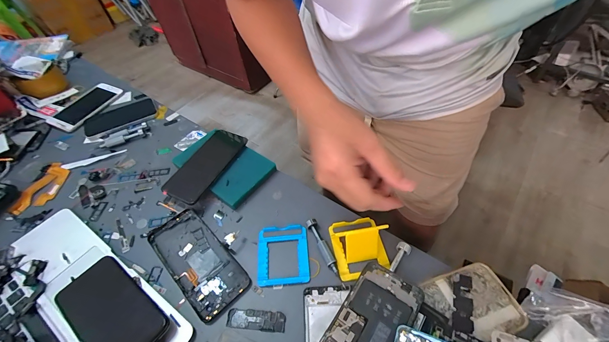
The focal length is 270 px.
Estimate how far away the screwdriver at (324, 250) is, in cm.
38.8
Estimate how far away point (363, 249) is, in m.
0.35
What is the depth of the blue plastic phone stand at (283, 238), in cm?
39.6
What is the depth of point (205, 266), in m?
0.39
